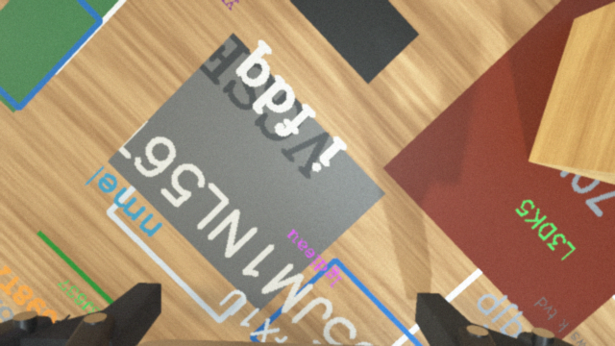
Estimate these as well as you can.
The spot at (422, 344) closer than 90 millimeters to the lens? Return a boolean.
False
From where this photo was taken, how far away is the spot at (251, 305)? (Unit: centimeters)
12.5
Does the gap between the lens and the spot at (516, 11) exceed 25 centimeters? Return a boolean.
False
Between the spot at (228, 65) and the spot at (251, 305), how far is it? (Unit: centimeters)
7.2
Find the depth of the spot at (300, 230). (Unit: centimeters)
12.2
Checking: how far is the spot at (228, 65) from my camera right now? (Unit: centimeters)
11.7
